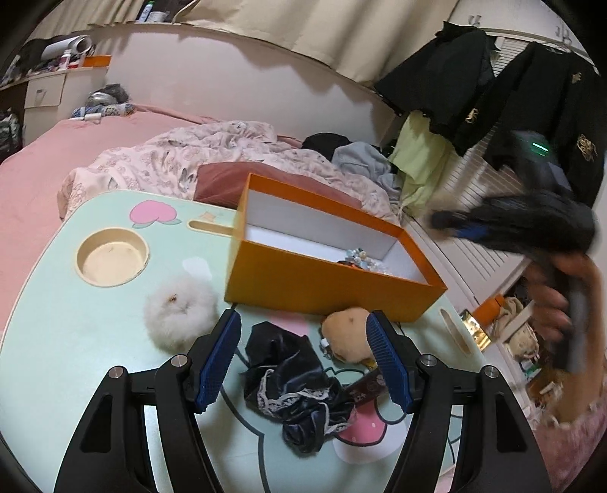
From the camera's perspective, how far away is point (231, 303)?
190 mm

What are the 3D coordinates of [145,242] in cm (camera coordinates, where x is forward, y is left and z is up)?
(19.2, 15.2, 1.1)

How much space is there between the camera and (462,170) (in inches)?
31.66

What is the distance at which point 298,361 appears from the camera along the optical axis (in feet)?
0.416

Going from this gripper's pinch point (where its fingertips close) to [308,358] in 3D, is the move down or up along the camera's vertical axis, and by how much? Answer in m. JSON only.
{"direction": "down", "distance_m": 0.028}

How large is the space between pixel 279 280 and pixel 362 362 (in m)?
0.109

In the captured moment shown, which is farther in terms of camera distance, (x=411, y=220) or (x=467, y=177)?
(x=411, y=220)

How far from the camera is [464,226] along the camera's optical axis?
0.190 meters

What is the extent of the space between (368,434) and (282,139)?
134.6 cm

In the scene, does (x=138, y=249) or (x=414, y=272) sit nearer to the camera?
(x=138, y=249)

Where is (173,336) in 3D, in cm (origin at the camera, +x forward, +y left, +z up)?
(12.4, 8.0, -5.1)

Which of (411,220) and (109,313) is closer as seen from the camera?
(109,313)

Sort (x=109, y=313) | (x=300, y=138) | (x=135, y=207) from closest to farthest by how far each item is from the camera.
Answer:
(x=109, y=313) → (x=135, y=207) → (x=300, y=138)

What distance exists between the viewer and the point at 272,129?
3.593 feet

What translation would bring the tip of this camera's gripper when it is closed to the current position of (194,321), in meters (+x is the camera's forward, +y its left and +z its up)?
(0.004, 0.069, -0.008)

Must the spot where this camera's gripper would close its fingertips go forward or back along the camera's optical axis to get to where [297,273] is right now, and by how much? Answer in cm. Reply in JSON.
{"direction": "forward", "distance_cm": 4.9}

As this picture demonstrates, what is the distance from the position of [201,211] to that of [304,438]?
26.3 centimetres

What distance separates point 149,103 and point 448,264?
174.4 centimetres

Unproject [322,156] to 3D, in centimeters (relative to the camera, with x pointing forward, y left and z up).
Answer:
(114.7, -10.9, 51.3)

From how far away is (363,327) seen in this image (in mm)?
189

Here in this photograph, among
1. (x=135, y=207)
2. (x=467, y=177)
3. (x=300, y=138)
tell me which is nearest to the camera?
(x=135, y=207)

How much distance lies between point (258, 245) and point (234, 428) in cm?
12.4

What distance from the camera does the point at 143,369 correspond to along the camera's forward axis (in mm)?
113

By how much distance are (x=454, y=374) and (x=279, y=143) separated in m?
1.194

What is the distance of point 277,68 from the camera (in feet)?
3.220

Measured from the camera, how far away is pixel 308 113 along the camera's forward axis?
1.188 metres

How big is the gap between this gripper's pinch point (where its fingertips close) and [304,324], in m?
0.081
